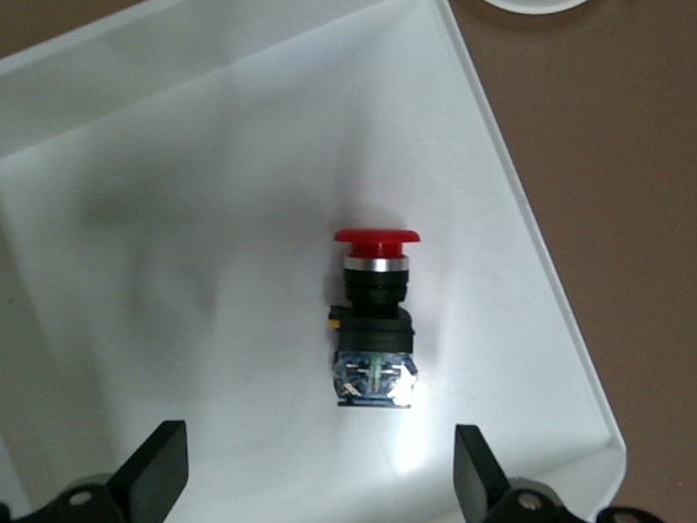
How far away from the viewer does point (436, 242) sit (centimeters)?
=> 22.7cm
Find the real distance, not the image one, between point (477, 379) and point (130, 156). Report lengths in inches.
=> 8.1in
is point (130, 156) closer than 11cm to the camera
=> no
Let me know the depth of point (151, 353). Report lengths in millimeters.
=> 227mm
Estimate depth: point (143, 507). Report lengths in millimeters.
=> 118mm
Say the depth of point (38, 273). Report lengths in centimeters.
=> 22.6cm
